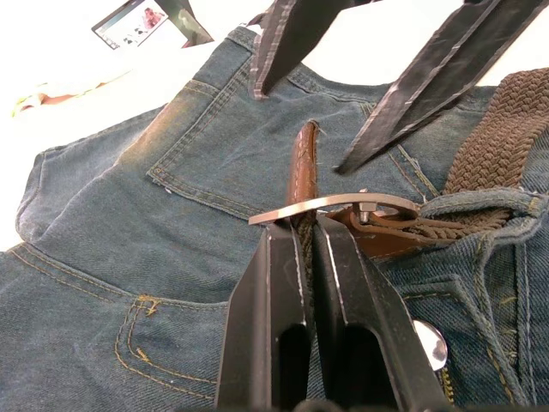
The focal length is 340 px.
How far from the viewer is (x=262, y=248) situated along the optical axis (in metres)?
0.075

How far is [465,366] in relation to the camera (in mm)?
90

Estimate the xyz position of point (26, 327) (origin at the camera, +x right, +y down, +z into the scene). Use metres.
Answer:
(-0.144, 0.071, 0.194)

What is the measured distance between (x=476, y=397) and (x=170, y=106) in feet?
0.955

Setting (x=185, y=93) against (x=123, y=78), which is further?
(x=123, y=78)

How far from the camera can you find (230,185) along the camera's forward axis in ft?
0.815

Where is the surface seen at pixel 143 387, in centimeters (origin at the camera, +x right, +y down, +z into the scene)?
(-5.9, 8.1, 15.0)

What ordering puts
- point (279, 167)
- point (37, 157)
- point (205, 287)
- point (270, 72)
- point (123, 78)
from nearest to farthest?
1. point (270, 72)
2. point (205, 287)
3. point (279, 167)
4. point (37, 157)
5. point (123, 78)

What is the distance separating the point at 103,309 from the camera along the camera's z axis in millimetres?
190

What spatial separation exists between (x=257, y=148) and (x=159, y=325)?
154mm

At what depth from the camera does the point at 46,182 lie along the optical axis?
0.322m

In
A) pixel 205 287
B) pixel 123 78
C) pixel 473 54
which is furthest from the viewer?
pixel 123 78

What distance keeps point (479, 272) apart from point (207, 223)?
165 mm

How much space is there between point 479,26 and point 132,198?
23.2cm

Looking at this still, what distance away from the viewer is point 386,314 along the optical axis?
0.062 metres

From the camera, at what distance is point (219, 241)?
0.691ft

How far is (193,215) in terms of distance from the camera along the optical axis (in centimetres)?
23.3

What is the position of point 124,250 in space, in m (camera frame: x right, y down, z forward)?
(-0.097, 0.029, 0.219)

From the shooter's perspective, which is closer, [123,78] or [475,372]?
[475,372]

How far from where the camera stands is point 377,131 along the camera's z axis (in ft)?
0.319

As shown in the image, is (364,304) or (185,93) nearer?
(364,304)

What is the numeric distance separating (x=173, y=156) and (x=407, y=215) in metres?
0.218

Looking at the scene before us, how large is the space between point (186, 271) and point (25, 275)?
0.362ft
